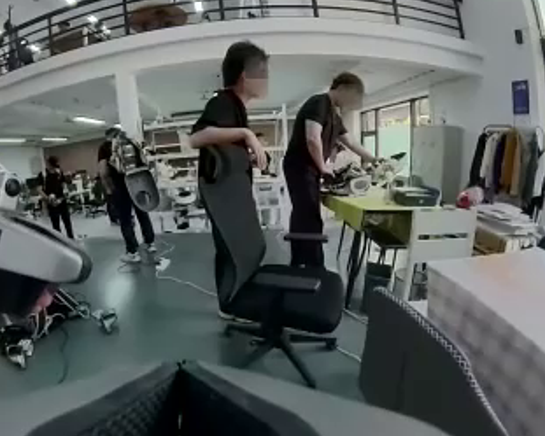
### What's the depth to point (393, 56)? Answer in a sentence.
I'd say 3.48m.

### Of the two, point (223, 23) and point (177, 239), which one is farther back? Tell me briefly.
Looks like point (177, 239).

### What's the depth to point (95, 32)? Tell me briefly.
Looks like 2.90m.

### Guess how far point (356, 256) is from the lens. Tell me briefly.
Around 1.86m.

### What distance separates point (86, 13) from the camera? Answer in a sentence.
That's 2.73m.

